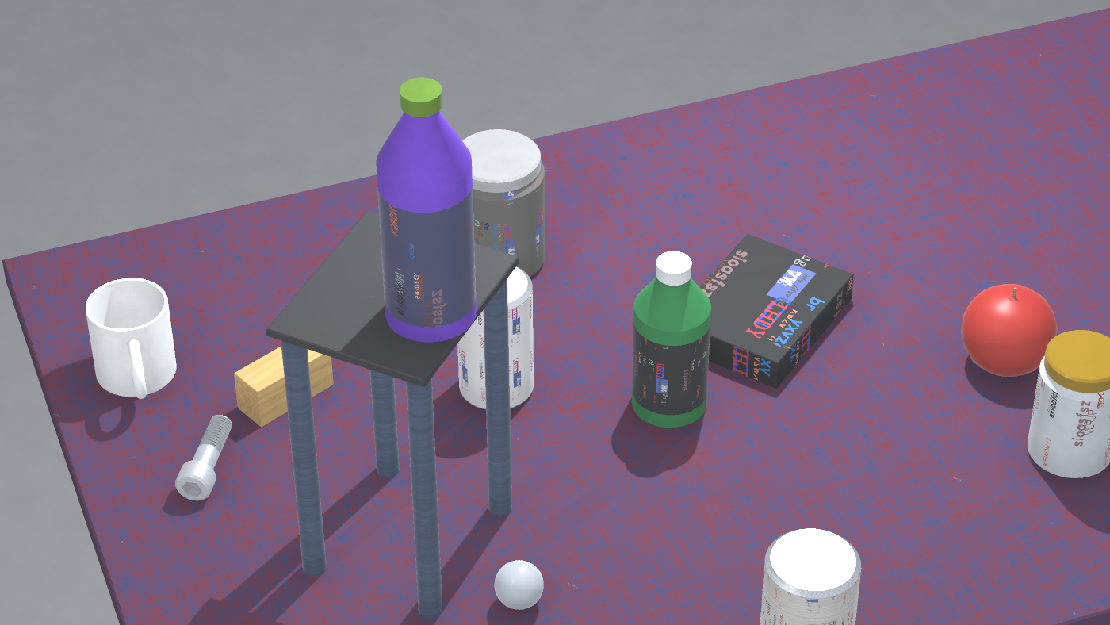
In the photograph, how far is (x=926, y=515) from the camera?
218.1 cm

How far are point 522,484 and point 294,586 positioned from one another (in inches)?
8.67

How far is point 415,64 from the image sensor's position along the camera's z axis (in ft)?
12.868

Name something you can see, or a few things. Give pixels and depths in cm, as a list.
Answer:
- bolt (204,462): 219.8 cm

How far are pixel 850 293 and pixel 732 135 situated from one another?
0.273 metres

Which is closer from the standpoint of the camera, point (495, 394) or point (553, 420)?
point (495, 394)

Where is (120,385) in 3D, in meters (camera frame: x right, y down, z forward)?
(-0.383, 0.064, 2.288)

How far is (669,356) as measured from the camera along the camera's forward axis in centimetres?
221.0

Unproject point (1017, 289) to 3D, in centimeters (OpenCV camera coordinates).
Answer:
(40.8, -2.1, 228.7)

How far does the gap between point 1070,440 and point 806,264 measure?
324mm

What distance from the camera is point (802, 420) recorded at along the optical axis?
227.0 cm

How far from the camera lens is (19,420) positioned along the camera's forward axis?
10.924ft

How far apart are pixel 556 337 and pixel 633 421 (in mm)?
131

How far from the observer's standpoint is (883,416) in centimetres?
227.4

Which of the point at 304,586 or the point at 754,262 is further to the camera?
the point at 754,262

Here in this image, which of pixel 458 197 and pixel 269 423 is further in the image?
pixel 269 423

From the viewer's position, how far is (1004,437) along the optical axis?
225.3 cm

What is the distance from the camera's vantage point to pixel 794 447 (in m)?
2.244
